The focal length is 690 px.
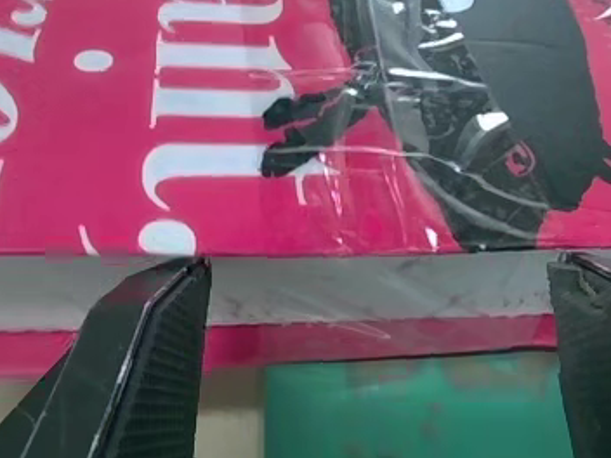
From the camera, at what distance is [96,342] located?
77 mm

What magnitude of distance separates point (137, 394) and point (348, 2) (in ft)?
0.33

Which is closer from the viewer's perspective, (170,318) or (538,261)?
(170,318)

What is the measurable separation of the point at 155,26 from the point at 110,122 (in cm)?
2.7

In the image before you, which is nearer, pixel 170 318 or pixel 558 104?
pixel 170 318

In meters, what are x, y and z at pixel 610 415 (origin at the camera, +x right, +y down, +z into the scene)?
(0.037, 0.023, 0.083)

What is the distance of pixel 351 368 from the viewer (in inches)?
5.10

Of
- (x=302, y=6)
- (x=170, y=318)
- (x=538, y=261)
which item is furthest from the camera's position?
(x=302, y=6)

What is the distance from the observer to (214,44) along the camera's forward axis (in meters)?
0.13

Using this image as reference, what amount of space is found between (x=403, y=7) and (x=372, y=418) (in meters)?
0.08

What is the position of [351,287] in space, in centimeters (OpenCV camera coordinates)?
(0.7, 0.9, 10.9)

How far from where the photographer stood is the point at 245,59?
12.6 centimetres

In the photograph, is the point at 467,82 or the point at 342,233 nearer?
the point at 342,233

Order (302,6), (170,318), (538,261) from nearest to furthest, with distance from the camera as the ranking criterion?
(170,318), (538,261), (302,6)

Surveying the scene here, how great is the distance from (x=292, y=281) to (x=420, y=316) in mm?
28

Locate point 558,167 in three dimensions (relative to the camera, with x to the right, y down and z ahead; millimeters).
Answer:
(44, -11, 118)

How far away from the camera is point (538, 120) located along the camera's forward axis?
12.6 cm

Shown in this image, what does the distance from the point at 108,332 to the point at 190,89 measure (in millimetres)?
55

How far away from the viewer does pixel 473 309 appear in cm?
12.0

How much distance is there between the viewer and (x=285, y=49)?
130 millimetres

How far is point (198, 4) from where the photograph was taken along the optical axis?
13.6cm

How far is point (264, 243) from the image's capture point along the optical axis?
99 mm
